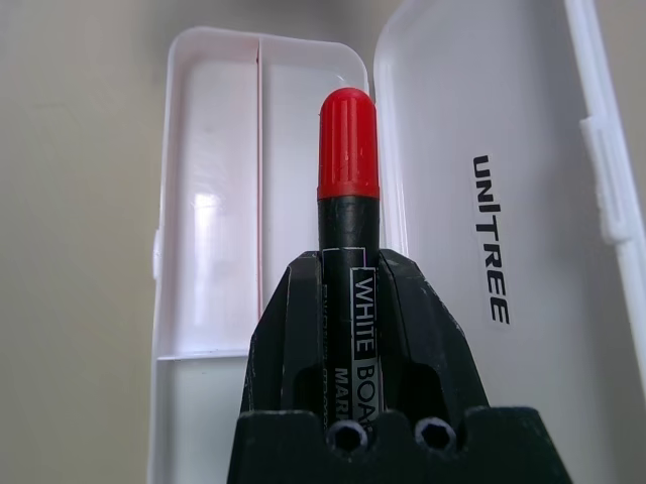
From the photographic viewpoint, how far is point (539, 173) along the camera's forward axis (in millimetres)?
105

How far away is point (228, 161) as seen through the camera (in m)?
0.172

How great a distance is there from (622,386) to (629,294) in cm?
2.2

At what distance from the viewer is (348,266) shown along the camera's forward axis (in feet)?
0.348

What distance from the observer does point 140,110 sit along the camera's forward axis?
0.171 metres

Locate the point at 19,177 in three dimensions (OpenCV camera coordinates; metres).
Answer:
(-0.117, -0.025, 0.155)

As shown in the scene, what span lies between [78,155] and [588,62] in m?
0.175

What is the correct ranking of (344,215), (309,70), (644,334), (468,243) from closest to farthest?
(644,334), (344,215), (468,243), (309,70)

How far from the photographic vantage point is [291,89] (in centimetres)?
18.5

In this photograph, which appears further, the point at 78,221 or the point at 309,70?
the point at 309,70

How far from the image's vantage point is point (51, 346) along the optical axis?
145 millimetres

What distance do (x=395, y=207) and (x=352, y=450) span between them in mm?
120

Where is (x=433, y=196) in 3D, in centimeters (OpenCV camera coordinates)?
(4.4, -1.7, 15.1)

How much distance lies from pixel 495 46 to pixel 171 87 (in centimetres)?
12.9

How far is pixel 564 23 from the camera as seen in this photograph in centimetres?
9.5

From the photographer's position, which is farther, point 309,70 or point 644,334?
point 309,70

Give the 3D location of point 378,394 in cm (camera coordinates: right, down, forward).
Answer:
(1.6, 4.0, 10.4)

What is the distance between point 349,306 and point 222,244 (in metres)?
0.077

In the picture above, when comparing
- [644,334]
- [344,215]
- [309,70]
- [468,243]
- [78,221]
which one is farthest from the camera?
[309,70]

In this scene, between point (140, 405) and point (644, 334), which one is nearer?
point (644, 334)

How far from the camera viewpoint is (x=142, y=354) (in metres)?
0.150

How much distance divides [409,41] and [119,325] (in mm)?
164

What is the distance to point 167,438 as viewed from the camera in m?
0.143
